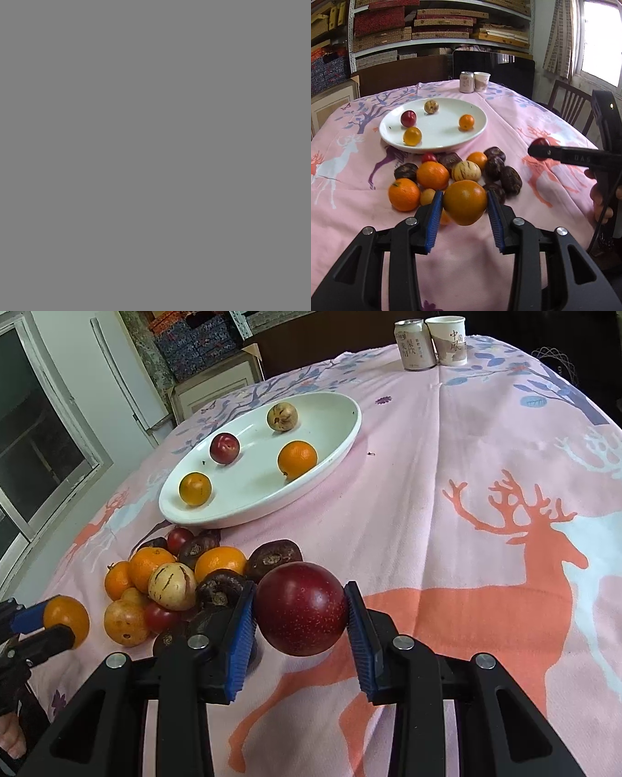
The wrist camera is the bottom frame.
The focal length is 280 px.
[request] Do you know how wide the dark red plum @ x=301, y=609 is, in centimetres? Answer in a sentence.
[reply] From the image, the width of the dark red plum @ x=301, y=609 is estimated at 3.5 cm.
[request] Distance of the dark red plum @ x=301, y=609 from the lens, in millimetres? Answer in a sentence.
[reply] The z-distance from the camera to the dark red plum @ x=301, y=609 is 95 mm.
